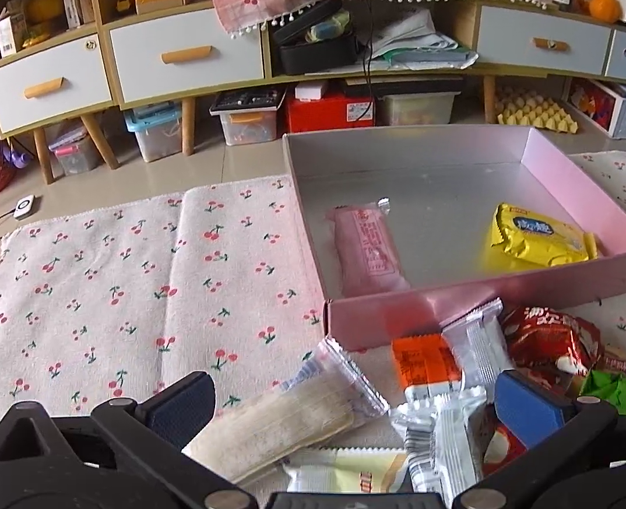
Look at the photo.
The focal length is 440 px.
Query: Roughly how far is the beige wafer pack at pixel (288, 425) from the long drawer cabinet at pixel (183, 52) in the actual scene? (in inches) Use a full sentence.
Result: The vector from the beige wafer pack at pixel (288, 425) to the long drawer cabinet at pixel (183, 52) has a length of 37.0in.
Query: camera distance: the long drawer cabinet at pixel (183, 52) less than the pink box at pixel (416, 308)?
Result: no
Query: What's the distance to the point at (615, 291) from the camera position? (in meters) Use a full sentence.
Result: Seen from the camera, the point at (615, 291) lies at a depth of 0.263m.
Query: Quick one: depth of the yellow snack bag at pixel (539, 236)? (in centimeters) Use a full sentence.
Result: The yellow snack bag at pixel (539, 236) appears at a camera distance of 28.0cm.
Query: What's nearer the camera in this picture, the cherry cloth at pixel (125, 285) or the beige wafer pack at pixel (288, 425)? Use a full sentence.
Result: Out of the cherry cloth at pixel (125, 285) and the beige wafer pack at pixel (288, 425), closest to the camera is the beige wafer pack.
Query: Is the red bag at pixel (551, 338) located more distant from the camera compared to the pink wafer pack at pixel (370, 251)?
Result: no
